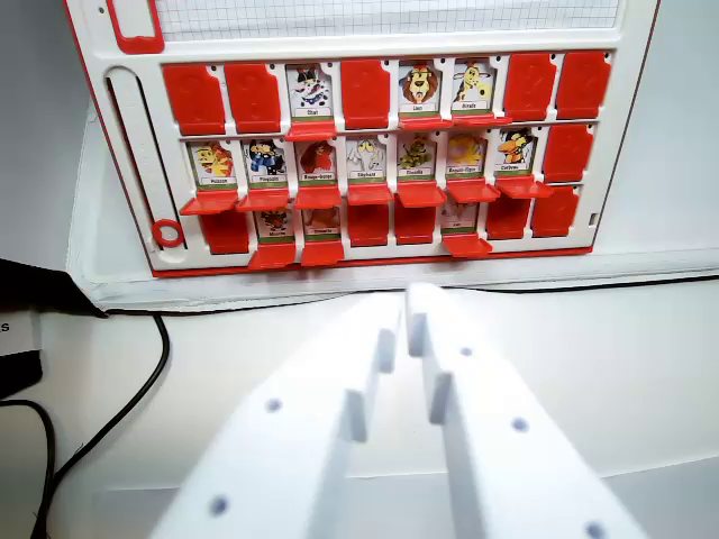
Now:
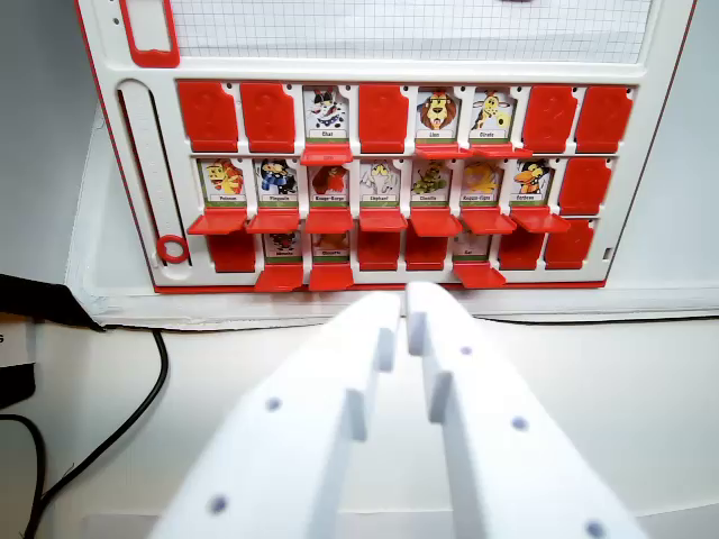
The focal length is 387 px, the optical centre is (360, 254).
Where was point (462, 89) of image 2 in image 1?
[442, 61]
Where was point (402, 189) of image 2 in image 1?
[388, 164]
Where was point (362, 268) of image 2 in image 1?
[353, 244]
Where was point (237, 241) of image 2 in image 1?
[230, 223]
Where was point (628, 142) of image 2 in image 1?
[608, 106]
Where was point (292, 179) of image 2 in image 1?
[280, 159]
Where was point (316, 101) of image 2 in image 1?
[299, 80]
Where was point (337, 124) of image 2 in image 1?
[321, 101]
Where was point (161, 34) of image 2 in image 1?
[145, 20]
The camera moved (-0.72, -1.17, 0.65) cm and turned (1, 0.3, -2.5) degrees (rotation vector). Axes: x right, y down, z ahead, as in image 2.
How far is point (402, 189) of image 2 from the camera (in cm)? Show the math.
Same point in image 1: (388, 164)
Lens distortion: small
Corrected for the turn = (388, 164) rotated by (-1, -0.3, 2.5) degrees = (390, 172)
Shift in y = 172 - 189 = -17 px
Pixels from centre = 172 - 254 = -82 px
Depth = (focal length × move down - pixels from centre × move ahead) / shift = (387 × (-1.17) - (-82) × 0.65) / (-17) = (-452.79 - (-53.3)) / (-17) = -399.49 / (-17) = 23.5 cm
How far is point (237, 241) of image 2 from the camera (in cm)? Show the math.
Same point in image 1: (230, 223)
Lens distortion: small
Corrected for the turn = (230, 223) rotated by (-1, -0.3, 2.5) degrees = (229, 224)
Shift in y = 224 - 241 = -17 px
Pixels from centre = 224 - 254 = -30 px
Depth = (focal length × move down - pixels from centre × move ahead) / shift = (387 × (-1.17) - (-30) × 0.65) / (-17) = (-452.79 - (-19.5)) / (-17) = -433.29 / (-17) = 25.5 cm
